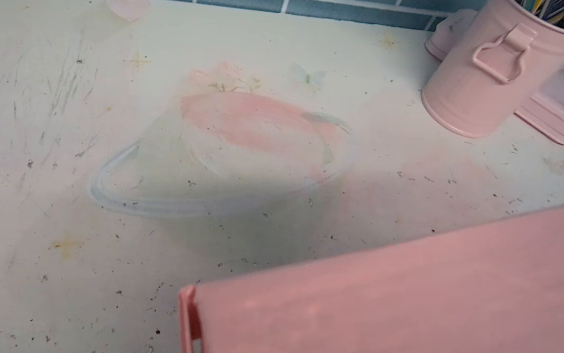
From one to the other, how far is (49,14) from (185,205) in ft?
0.950

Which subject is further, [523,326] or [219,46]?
[219,46]

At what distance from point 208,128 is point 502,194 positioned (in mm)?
312

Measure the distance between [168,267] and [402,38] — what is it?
447mm

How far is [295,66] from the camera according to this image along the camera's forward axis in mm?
463

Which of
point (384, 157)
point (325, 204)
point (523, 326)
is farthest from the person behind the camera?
point (384, 157)

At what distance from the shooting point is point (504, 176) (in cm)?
44.6

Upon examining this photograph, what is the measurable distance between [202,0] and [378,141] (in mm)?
304

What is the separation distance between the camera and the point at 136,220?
280 millimetres

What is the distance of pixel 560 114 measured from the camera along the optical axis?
0.492m

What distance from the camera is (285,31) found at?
0.500m

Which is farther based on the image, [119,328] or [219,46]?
[219,46]

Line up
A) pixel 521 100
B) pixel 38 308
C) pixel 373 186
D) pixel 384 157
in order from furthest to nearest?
pixel 521 100 → pixel 384 157 → pixel 373 186 → pixel 38 308

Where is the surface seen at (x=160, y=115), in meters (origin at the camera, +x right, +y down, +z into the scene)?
(-0.126, -0.057, 0.357)

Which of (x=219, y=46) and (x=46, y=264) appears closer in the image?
(x=46, y=264)

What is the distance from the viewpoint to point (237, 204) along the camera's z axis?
32.1cm

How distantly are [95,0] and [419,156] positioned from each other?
0.415 metres

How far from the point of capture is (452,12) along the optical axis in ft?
2.012

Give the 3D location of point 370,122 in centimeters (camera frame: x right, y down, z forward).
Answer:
(9.1, -5.1, 43.9)

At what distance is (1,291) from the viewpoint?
0.214 meters

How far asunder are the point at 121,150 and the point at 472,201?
35.4cm

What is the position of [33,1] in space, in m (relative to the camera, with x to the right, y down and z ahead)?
(-0.295, -0.194, 0.403)

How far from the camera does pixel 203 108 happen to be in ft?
1.248
